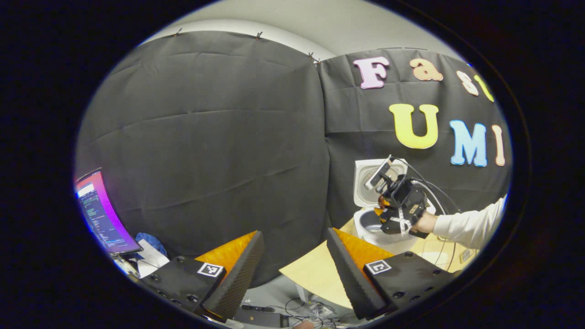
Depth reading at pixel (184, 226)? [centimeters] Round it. 49 cm
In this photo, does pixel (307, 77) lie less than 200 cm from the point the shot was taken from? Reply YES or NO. YES
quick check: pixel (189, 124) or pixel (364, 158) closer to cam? pixel (189, 124)
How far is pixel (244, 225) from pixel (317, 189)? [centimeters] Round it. 60 cm
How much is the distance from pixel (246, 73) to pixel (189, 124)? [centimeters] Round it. 45 cm
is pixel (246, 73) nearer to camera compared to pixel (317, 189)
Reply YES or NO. YES
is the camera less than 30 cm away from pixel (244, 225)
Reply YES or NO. NO
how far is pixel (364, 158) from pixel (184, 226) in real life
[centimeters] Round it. 120 cm
